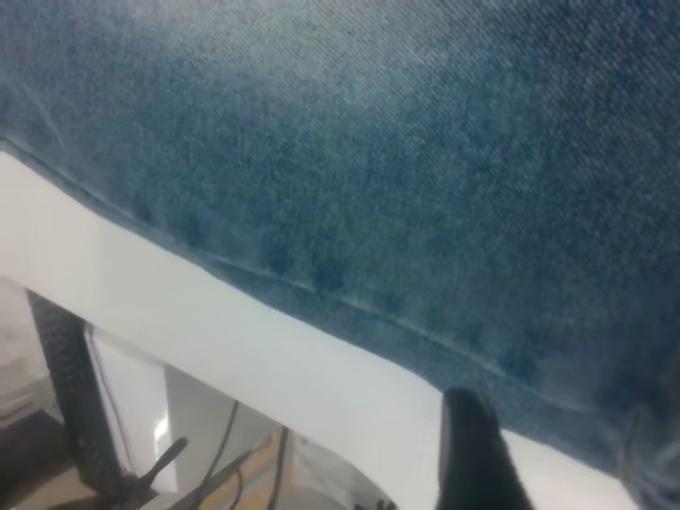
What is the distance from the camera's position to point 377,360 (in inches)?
6.90

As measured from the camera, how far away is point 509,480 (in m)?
0.091

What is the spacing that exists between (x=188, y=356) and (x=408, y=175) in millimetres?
131

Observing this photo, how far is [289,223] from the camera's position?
0.160 metres

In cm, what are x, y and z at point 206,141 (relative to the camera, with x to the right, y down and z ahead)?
(-3.3, -3.1, 16.7)

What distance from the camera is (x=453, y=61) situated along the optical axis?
120mm

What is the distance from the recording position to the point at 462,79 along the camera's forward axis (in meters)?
0.120

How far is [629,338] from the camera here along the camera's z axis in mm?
117

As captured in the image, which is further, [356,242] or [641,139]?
[356,242]

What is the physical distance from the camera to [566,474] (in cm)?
14.6

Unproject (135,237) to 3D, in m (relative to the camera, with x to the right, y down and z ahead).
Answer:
(-0.069, -0.008, 0.224)

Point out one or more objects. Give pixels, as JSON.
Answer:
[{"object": "dark stand", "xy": [73, 404]}]

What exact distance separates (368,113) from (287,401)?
106 mm

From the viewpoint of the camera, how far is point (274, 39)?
14.2cm

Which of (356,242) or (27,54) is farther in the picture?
(27,54)

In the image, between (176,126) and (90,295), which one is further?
(90,295)

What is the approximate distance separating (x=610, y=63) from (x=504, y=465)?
0.065m
